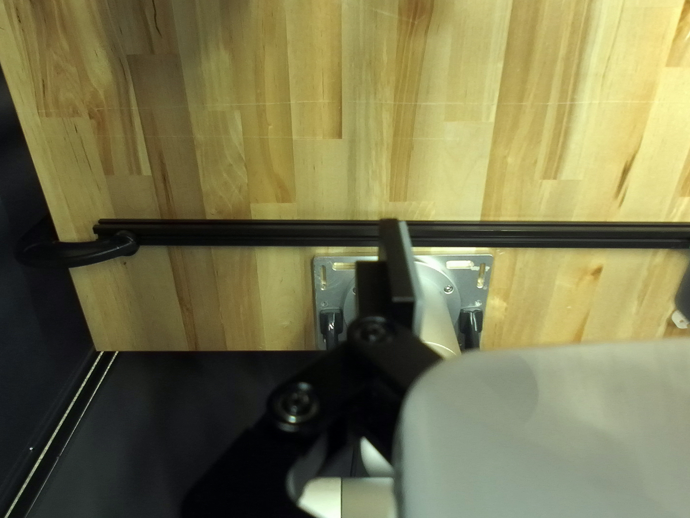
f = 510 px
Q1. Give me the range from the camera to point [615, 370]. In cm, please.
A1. approximately 7.4 cm

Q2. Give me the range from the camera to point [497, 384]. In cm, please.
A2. approximately 7.3 cm

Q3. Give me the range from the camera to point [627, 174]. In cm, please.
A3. approximately 48.6 cm

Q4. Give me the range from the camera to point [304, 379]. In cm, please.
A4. approximately 9.9 cm

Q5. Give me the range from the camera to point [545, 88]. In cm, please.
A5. approximately 44.1 cm

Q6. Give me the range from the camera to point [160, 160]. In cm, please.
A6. approximately 47.6 cm

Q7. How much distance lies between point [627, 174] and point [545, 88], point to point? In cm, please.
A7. approximately 12.5 cm

